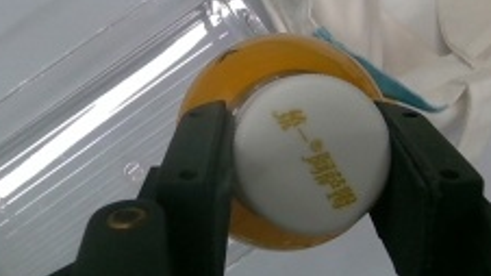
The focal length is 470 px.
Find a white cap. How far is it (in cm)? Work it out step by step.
Position in the image: (309, 124)
Edge pixels: (311, 74), (311, 233)
Apparent size = 233 - 74 = 159 px
True size ~ 3.1 cm
Depth = focal length * true size / apparent size = 470 * 3.1 / 159 = 9.2 cm
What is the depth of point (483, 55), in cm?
30.7
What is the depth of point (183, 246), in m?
0.076
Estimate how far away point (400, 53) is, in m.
0.340
